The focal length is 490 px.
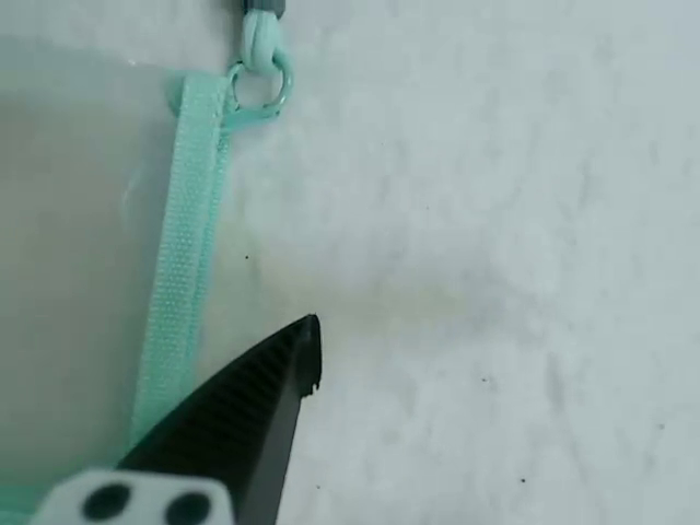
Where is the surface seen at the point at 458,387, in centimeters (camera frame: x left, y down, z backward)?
(-3.1, 4.0, -15.6)

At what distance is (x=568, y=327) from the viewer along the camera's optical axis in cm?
16.2

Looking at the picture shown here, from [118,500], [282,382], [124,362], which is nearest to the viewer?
[118,500]

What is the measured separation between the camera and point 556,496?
0.510ft

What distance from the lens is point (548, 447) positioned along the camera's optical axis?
157 mm

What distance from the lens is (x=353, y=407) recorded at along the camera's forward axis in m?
0.152

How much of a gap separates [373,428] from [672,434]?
0.323 ft

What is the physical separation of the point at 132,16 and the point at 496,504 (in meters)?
0.192

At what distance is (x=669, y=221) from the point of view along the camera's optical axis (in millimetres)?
170

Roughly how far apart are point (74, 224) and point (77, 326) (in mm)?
31

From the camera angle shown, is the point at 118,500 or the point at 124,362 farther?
the point at 124,362

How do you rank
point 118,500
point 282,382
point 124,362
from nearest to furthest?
point 118,500 → point 282,382 → point 124,362

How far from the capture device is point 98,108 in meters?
0.154

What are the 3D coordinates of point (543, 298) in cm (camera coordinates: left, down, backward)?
(-6.0, 1.2, -16.2)

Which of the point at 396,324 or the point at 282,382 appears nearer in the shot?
the point at 282,382

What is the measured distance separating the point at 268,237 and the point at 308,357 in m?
0.046

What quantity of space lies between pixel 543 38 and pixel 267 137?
102mm

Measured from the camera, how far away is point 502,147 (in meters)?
0.167

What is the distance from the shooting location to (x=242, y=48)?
0.519 feet

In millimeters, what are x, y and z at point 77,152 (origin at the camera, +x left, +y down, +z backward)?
(87, -34, -152)

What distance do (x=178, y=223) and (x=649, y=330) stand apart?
0.506 feet

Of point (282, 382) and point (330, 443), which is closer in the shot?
point (282, 382)

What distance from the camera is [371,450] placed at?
5.96 inches
